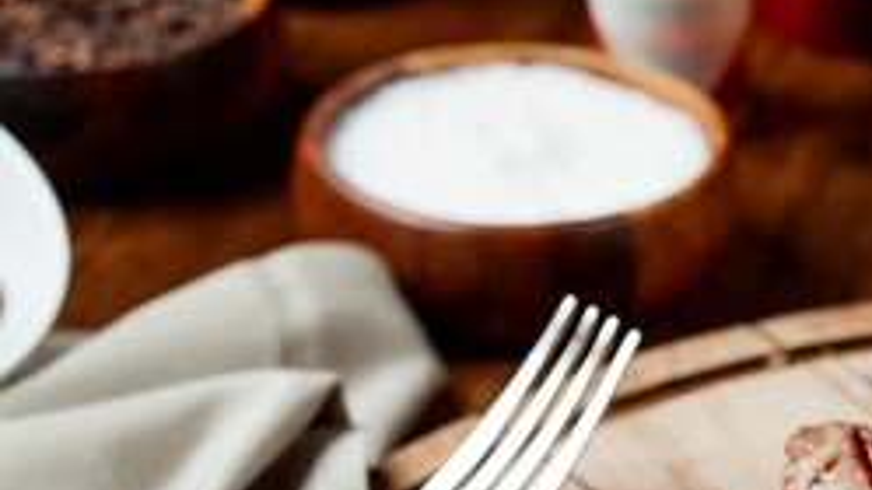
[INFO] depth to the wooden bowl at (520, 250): 1.012 m
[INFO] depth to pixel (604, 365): 0.996 m
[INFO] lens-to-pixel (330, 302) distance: 0.998 m
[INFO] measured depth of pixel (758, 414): 0.982 m
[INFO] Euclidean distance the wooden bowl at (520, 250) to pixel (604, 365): 0.034 m
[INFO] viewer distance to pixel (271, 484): 0.965 m
